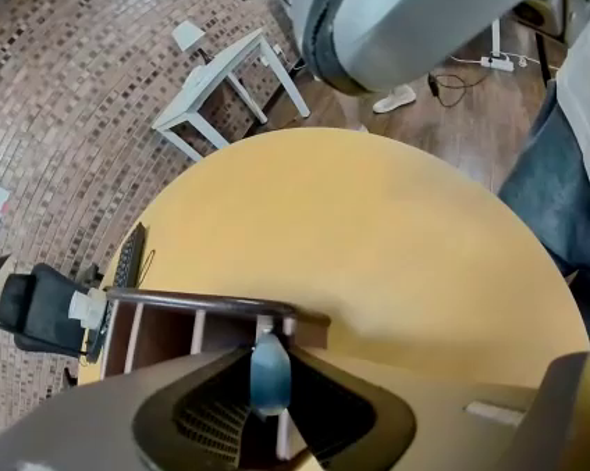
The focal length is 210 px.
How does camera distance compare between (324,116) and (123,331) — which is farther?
(324,116)

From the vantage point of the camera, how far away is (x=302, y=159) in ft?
0.893

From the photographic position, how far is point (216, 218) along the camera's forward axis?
0.311 metres

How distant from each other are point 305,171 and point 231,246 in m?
0.136

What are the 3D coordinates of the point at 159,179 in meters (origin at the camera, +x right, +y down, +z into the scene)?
(-1.020, -0.439, 1.377)

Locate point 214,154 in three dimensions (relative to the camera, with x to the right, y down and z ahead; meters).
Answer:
(-0.168, -0.176, 0.416)

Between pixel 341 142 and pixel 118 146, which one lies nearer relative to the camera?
pixel 341 142

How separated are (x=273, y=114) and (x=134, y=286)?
2.016 metres

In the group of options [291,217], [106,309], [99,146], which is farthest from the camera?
[99,146]

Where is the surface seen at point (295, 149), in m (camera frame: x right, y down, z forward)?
(0.003, -0.123, 0.289)

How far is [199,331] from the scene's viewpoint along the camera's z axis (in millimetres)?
114

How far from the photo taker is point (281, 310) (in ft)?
0.402

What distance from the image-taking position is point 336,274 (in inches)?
7.32

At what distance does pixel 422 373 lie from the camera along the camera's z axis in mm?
122

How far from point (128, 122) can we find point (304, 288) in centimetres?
167.0

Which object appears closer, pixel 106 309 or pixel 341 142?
pixel 341 142

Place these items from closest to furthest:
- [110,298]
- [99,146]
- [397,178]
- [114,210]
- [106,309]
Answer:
[110,298] → [397,178] → [106,309] → [99,146] → [114,210]

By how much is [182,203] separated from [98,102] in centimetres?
139.4

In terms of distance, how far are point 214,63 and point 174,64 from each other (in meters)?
0.368

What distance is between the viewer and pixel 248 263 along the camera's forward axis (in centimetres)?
24.0

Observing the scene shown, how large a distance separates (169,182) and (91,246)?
758 millimetres

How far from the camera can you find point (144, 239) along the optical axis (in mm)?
427

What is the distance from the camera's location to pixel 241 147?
1.210ft
